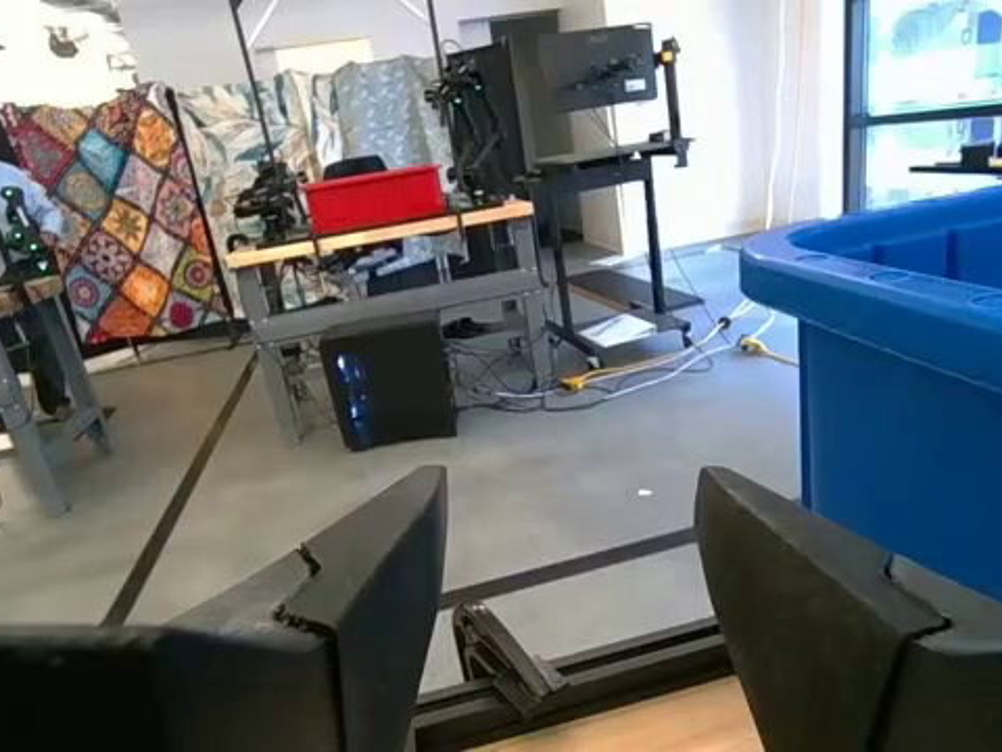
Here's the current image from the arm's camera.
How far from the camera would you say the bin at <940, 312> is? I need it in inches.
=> 6.5 in.
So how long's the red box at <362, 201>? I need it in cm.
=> 53.0 cm.
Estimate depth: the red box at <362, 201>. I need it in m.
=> 2.674 m.
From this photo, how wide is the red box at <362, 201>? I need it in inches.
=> 7.9 in.
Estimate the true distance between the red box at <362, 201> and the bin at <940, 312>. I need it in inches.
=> 106.2 in.
